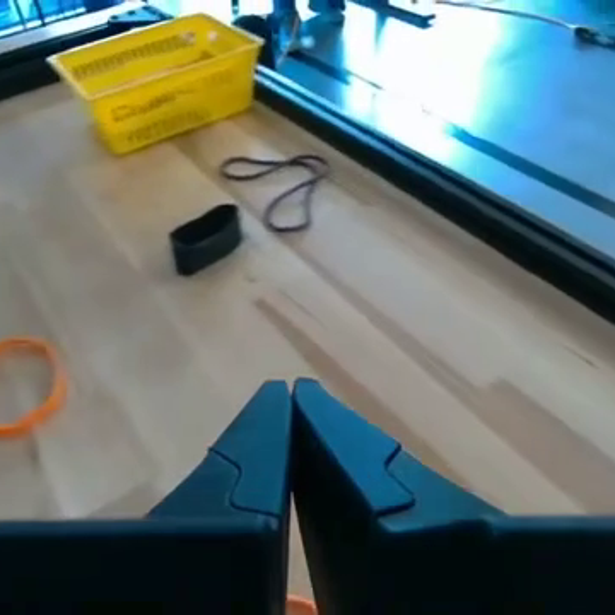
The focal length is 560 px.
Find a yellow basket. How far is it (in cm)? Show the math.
Pixel: (159, 77)
Opposite edges: (87, 104), (261, 46)
Size in the image = √((261 - 87)² + (104 - 46)²) = 183 px
Physical size ≈ 14.6 cm
Depth = focal length × physical size / size in the image = 560 × 14.6 / 183 = 44.7 cm
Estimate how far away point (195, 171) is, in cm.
42.5
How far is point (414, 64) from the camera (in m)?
2.50
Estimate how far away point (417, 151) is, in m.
0.38
